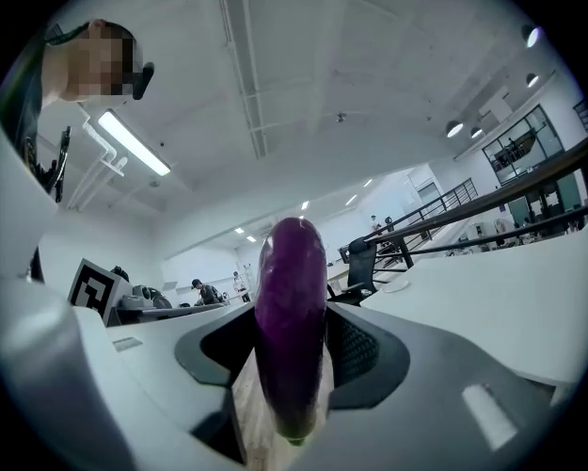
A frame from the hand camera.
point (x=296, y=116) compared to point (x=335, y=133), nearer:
Point (x=296, y=116).
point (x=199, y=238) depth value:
8 feet.
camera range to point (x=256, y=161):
9 feet.
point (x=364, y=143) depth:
10 feet.
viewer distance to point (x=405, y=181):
16 feet.
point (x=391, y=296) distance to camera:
2 feet.
